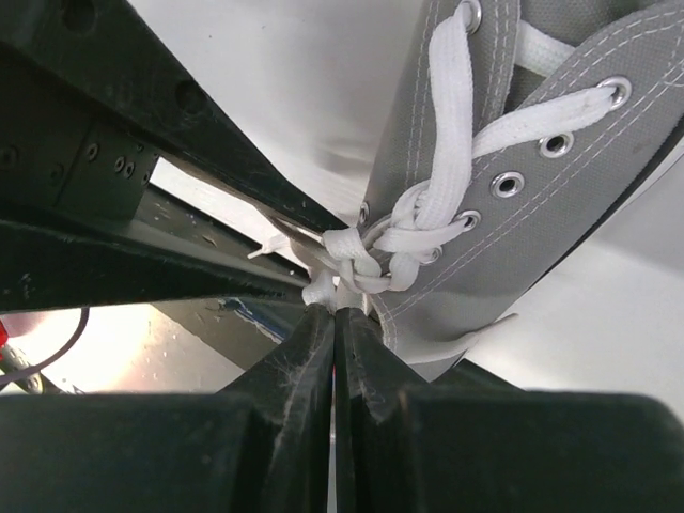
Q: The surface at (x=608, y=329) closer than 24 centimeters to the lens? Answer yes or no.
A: Yes
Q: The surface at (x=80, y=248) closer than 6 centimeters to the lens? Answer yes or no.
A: No
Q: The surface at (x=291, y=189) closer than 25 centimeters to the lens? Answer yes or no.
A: Yes
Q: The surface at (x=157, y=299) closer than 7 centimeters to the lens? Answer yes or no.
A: No
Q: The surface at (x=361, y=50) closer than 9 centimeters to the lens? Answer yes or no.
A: No
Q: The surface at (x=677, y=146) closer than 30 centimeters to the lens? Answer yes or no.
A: Yes
